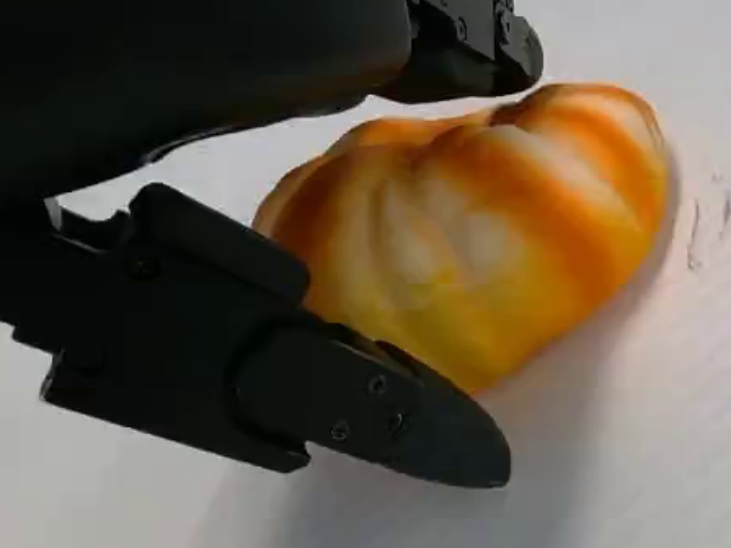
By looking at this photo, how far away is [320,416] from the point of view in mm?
98

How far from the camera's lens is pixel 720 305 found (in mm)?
130

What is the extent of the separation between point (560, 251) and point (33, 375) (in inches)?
10.05

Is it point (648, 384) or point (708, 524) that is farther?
point (648, 384)

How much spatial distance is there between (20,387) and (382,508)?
214 mm

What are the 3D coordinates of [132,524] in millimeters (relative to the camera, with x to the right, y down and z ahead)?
(-67, 72, 195)

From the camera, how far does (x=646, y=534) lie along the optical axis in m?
0.112

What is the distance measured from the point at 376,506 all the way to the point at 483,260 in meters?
0.063

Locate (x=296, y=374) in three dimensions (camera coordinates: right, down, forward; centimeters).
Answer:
(-1.0, 1.4, 9.5)

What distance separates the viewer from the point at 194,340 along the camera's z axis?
90 millimetres

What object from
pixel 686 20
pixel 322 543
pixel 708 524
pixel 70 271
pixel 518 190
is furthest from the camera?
pixel 686 20

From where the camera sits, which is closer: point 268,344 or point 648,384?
point 268,344

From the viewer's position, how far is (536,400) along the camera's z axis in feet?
0.466

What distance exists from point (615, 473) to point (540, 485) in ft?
0.050

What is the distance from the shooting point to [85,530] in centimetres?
20.6

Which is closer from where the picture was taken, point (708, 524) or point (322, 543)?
point (708, 524)

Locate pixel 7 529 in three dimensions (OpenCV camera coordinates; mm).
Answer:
(-120, 86, 230)

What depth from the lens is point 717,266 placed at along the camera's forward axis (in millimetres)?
136

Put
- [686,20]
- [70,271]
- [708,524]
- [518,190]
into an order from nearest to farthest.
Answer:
[70,271], [708,524], [518,190], [686,20]

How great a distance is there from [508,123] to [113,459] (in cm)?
16.9

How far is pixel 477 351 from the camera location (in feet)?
0.437

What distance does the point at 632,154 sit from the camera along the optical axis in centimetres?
13.8

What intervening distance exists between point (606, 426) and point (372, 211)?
0.213 feet
